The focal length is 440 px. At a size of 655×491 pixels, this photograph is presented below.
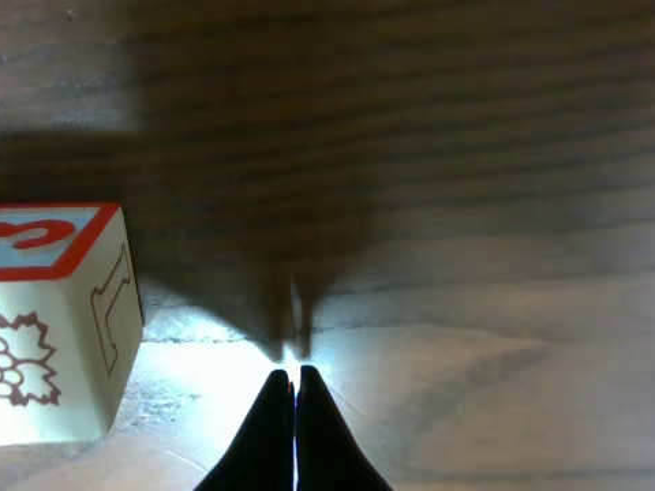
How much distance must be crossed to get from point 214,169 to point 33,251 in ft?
0.110

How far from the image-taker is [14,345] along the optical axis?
6.1 cm

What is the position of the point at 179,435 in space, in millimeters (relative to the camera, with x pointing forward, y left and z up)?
(109, 38, -48)

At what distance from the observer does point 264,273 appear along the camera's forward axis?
9.3cm

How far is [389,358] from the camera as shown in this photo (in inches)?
4.22

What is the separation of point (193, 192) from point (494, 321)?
7.4 centimetres

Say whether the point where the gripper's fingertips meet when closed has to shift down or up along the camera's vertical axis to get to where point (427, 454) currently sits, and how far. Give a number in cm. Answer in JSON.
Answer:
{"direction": "down", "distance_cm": 2.3}

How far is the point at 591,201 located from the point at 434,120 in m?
0.039

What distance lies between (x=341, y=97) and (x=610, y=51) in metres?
0.049

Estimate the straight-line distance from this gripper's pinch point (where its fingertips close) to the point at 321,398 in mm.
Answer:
19

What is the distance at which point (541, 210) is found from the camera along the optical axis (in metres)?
0.096

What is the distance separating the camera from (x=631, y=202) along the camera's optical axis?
0.320 ft

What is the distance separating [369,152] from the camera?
8.5 cm

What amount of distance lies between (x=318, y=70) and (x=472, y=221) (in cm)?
4.4

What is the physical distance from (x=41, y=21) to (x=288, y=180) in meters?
0.049

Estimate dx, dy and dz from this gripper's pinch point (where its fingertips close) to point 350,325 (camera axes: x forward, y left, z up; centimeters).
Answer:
(0.7, -1.4, 1.6)

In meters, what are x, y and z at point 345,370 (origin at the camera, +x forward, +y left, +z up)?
(0.107, -0.004, -0.030)

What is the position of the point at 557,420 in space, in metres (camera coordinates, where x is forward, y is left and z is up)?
(0.124, -0.061, -0.047)

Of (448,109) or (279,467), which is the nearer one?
(279,467)

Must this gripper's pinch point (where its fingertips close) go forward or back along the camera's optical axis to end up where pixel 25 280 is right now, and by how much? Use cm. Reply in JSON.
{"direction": "back", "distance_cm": 3.6}

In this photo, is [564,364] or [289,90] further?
[564,364]

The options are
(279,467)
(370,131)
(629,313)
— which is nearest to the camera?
(279,467)

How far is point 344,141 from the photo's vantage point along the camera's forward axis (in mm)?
83

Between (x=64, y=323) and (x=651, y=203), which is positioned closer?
(x=64, y=323)

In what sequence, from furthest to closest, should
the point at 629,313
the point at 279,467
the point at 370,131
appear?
the point at 629,313
the point at 370,131
the point at 279,467

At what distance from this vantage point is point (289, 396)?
8.8 cm

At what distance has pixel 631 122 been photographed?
9.0cm
